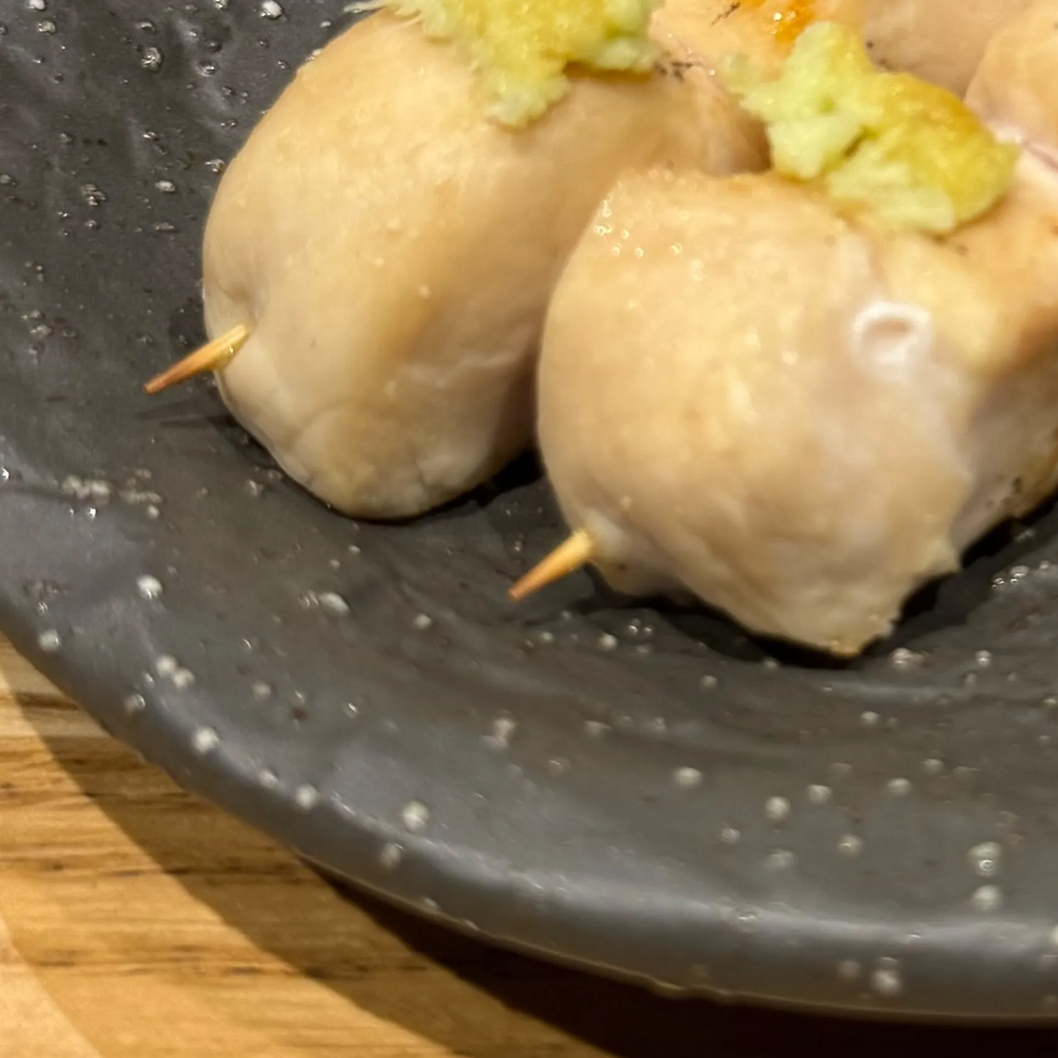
Can u tell how long the green wasabi topping at column 876, row 136 is
Tell me briefly. The longest measurement of the green wasabi topping at column 876, row 136 is around 0.8 inches.
